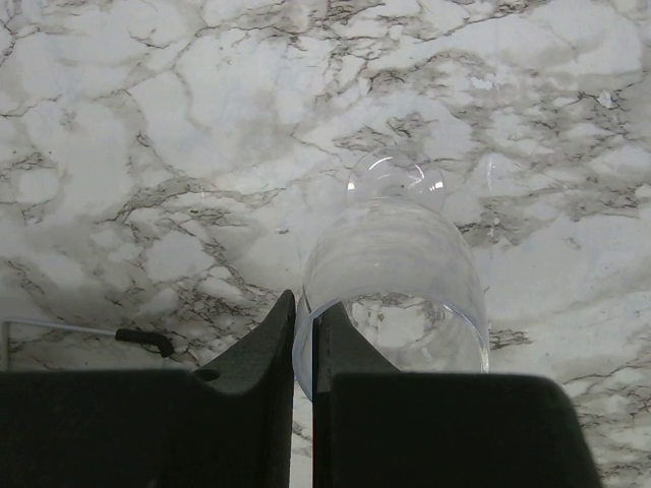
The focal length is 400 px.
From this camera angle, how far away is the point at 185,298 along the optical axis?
33.0 centimetres

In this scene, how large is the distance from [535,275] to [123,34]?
358mm

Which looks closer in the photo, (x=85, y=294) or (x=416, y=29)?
(x=416, y=29)

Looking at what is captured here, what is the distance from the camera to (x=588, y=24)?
0.878 feet

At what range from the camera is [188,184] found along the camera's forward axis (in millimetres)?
310

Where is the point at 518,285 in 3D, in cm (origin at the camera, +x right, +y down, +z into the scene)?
(14.6, 2.8, 30.7)

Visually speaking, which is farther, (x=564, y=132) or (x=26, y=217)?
(x=26, y=217)

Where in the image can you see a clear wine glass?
(392, 295)

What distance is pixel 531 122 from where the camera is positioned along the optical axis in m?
0.283

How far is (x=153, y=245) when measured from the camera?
32.3 centimetres

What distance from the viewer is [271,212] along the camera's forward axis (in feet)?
1.016

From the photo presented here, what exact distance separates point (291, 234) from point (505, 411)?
0.285 m

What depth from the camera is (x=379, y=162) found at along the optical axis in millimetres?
296

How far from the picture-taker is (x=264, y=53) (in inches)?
11.27

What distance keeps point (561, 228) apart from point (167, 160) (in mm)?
304

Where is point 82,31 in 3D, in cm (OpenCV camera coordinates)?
(-18.3, -16.2, 29.3)

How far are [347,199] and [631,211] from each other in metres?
0.209

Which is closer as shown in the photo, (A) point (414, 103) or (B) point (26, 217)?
(A) point (414, 103)
